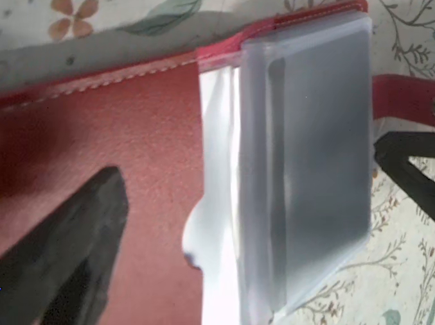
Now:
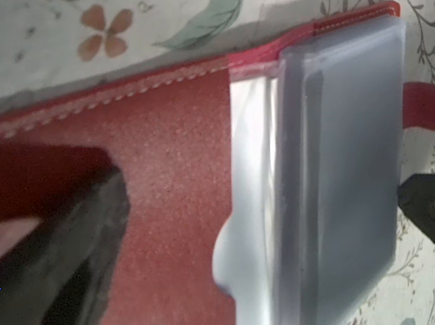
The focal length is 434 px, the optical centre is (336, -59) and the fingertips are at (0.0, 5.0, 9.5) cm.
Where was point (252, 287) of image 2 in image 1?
[220, 260]
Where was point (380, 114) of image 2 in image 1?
[346, 99]
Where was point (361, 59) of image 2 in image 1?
[324, 49]
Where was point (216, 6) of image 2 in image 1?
out of view
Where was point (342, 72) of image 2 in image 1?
[305, 59]
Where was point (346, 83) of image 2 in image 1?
[310, 70]
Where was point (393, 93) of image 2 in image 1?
[360, 82]
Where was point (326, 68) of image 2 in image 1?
[288, 56]
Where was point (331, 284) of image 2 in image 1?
[299, 255]
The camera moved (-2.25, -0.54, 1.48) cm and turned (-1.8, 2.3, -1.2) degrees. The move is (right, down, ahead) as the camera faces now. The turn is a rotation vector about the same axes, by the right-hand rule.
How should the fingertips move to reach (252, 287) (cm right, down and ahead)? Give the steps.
In image 1: (220, 260)
Lens distortion: small
Without the rotation = (220, 260) rotated by (1.8, -2.3, 1.2) degrees = (197, 240)
Disparity in x = 197 − 252 = -55 px
Pixels from centre = 197 − 336 = -139 px
Depth = (focal length × move right − pixels from centre × move ahead) / disparity = (434 × (-2.25) − (-139) × 1.48) / (-55) = (-976.5 − (-205.72)) / (-55) = -770.78 / (-55) = 14.0 cm
Right of the camera ≈ -2.7 cm
Down from the camera ≈ 10.5 cm
From the fingertips = (right, down, depth) − fingertips = (-2.7, 10.5, 14.0) − (0.0, 5.0, 9.5) = (-2.7, 5.5, 4.5) cm
Is that point where the fingertips would close? no
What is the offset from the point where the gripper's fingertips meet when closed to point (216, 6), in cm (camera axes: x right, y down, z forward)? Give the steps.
In image 1: out of view, so can't triangulate
Depth ≈ 12.1 cm
Right of the camera = (x − centre x) × depth / focal length = (216 − 336) × 12.1 / 434 = -3.3 cm
Down from the camera = (y − centre y) × depth / focal length = (6 − (-59)) × 12.1 / 434 = 1.8 cm
From the fingertips = (right, down, depth) − fingertips = (-3.3, 1.8, 12.1) − (0.0, 5.0, 9.5) = (-3.3, -3.2, 2.6) cm
Is that point where the fingertips would close? no
